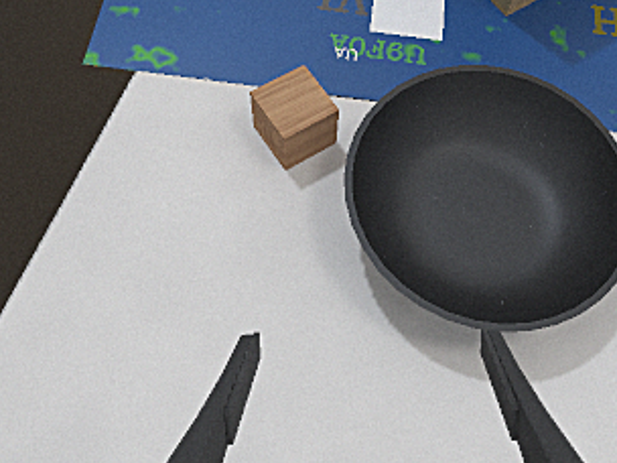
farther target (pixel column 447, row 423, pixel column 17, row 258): pixel column 17, row 258
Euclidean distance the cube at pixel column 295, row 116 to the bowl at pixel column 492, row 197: 9.1 centimetres
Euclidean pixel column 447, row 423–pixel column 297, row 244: 9.3 centimetres
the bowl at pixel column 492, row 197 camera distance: 29.5 centimetres
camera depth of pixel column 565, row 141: 29.1 centimetres
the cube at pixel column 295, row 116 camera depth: 28.4 centimetres
